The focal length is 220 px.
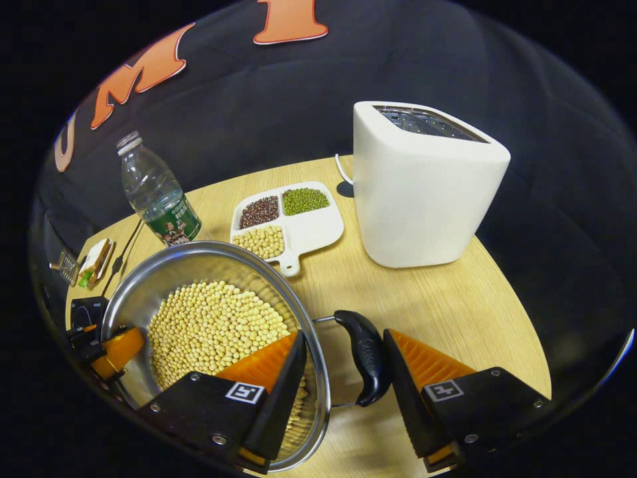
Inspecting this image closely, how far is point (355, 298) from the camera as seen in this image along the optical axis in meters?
0.210

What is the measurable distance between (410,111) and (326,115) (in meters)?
0.268

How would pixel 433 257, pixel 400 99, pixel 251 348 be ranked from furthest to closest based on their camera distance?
pixel 400 99 → pixel 433 257 → pixel 251 348

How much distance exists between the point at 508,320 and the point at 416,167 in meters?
0.214

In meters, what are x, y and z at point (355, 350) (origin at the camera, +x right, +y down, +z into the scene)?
(0.022, 0.080, 0.118)

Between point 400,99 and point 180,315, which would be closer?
point 180,315

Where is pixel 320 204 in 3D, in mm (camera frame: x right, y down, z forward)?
(2, -57, 313)

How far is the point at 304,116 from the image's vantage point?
0.431 meters

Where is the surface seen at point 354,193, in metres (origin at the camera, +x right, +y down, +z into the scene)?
(0.055, -0.080, 0.320)

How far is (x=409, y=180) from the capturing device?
13.6 cm

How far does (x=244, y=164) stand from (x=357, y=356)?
0.542 meters

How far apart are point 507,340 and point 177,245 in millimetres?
378

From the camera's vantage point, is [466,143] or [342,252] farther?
[342,252]

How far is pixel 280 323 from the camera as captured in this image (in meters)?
0.177

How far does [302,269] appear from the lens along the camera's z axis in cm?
24.8

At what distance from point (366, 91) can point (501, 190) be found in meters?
0.457

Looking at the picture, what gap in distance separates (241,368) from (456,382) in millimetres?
104

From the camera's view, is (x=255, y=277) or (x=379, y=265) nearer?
(x=255, y=277)

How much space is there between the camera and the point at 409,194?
14.5cm

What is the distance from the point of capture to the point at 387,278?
22.0 centimetres

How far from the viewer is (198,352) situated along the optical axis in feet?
0.537

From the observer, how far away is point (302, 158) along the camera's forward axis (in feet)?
1.695

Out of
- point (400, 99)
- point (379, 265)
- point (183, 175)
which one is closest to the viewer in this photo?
point (379, 265)
